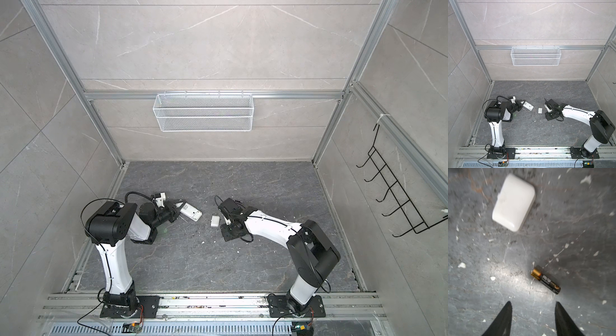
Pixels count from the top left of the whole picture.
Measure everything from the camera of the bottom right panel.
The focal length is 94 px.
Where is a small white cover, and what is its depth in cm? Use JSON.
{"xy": [513, 202], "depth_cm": 11.0}
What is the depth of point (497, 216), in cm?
11.4
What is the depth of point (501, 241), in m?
0.130
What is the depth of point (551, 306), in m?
0.134
